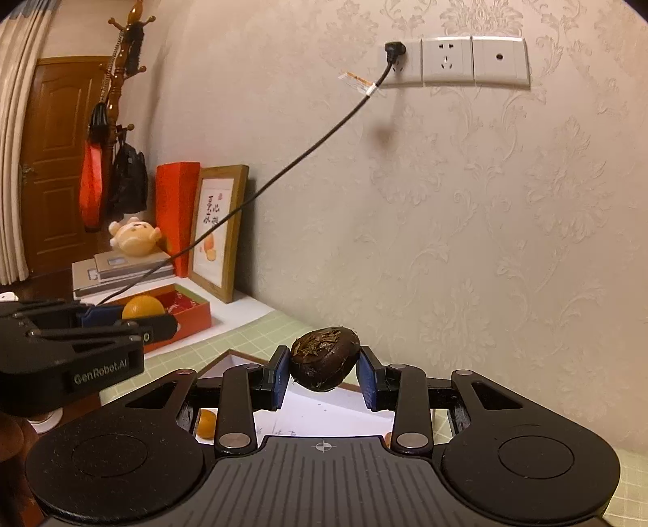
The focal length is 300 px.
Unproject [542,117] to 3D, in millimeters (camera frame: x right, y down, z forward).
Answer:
(303, -225, 294)

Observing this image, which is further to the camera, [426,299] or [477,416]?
[426,299]

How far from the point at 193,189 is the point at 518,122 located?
859 mm

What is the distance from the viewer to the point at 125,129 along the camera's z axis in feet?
3.537

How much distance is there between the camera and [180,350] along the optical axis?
52.3 centimetres

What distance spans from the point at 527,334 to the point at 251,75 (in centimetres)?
84.3

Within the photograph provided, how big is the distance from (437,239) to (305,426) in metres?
0.341

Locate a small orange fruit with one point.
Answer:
[205,422]

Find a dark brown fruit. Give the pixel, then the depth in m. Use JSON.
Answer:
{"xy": [326, 359], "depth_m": 0.126}

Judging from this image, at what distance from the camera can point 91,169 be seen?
0.914 meters

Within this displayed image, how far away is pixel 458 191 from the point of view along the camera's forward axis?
41.2 cm

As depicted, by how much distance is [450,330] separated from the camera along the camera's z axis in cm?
46.6

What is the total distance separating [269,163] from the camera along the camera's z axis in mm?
669

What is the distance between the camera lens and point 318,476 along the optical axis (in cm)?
4.7

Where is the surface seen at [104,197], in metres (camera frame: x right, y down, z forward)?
(-0.923, -0.343, 0.992)

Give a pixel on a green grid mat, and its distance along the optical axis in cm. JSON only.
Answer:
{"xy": [258, 337], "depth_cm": 59.1}

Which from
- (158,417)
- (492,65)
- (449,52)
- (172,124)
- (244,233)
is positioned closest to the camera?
(158,417)

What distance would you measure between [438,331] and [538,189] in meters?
0.282

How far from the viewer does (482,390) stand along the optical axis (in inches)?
3.09

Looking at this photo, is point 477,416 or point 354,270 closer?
point 477,416
